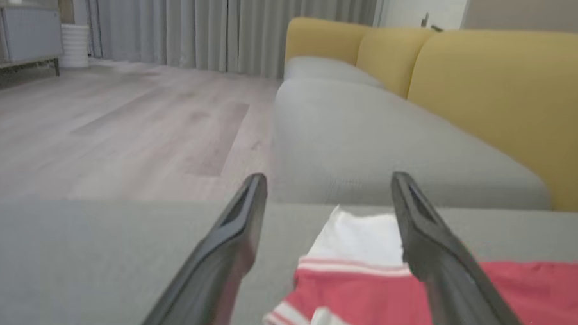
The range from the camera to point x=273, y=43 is 3.488 m.
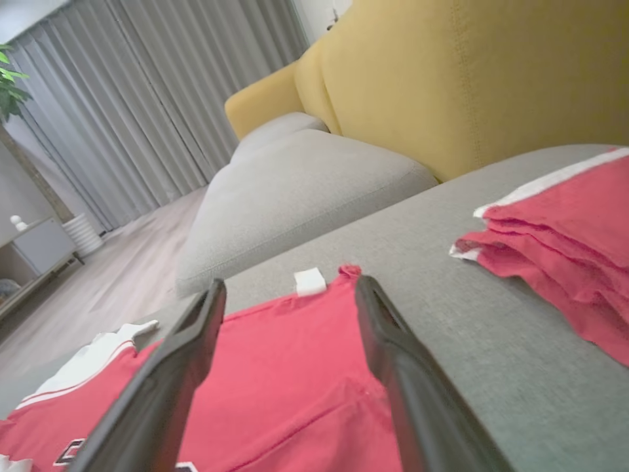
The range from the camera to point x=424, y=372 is 0.070 m.
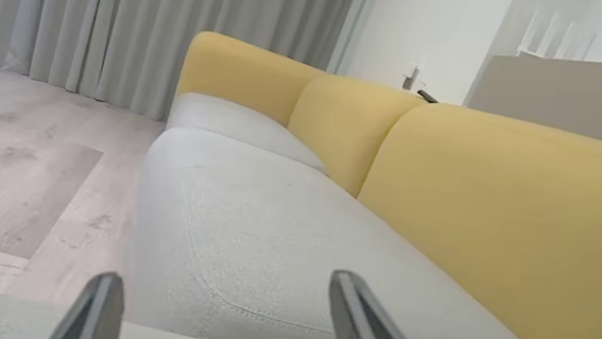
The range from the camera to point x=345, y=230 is 0.960 m.
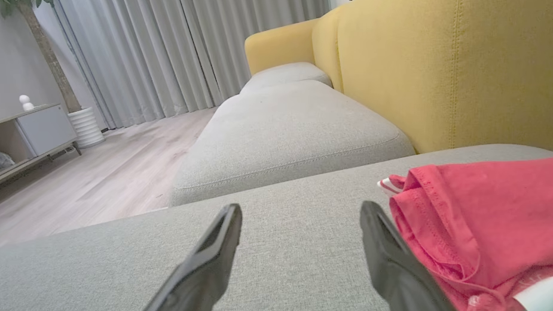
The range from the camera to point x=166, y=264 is 0.292 m.
